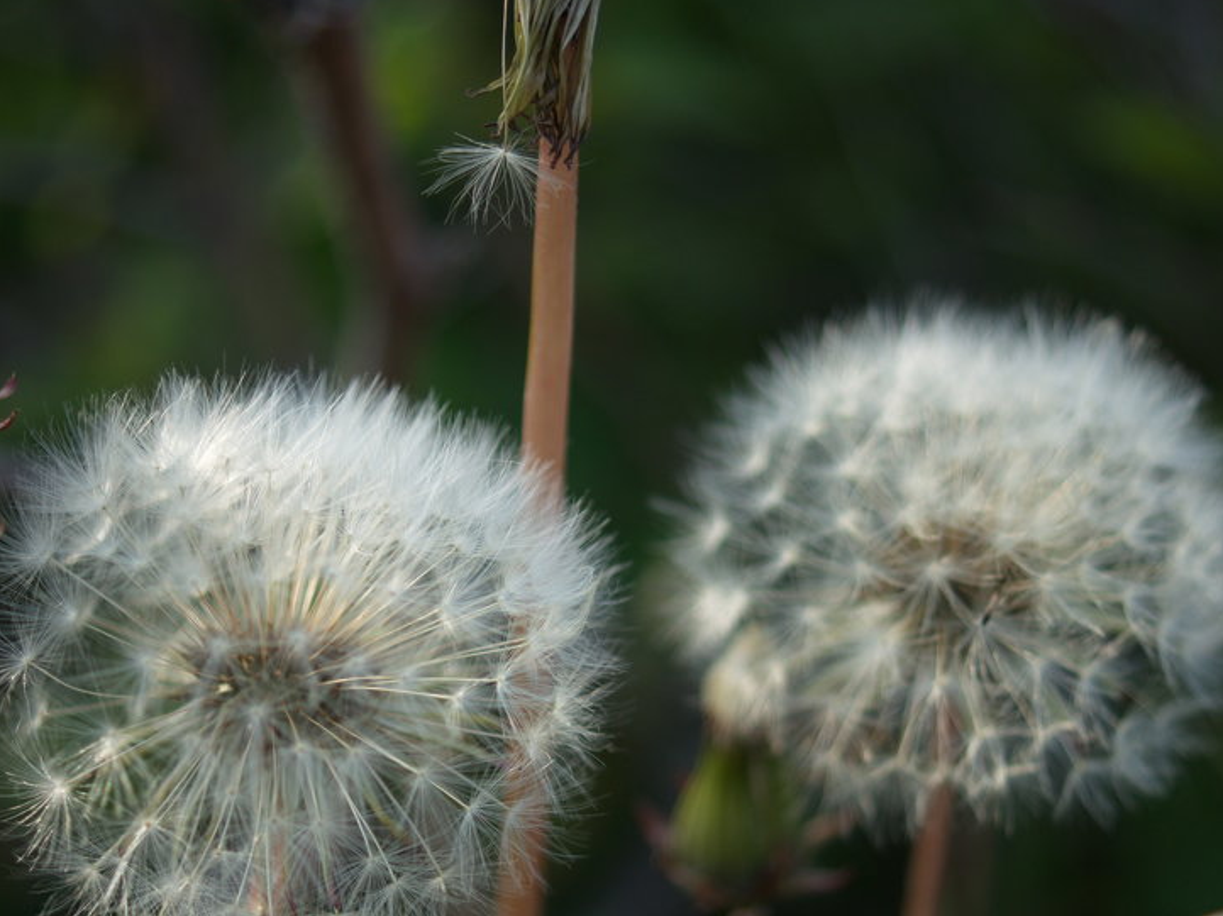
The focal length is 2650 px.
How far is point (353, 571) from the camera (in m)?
0.194
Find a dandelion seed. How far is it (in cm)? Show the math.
Location: (288, 669)
Endpoints: (11, 779), (603, 549)
Apparent size = sqrt((603 - 11)**2 + (779 - 549)**2) = 635 px
Real size ~ 4.5 cm
Depth = focal length * real size / apparent size = 2650 * 4.5 / 635 = 18.8 cm
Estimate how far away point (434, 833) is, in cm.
18.7
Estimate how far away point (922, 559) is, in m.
0.222
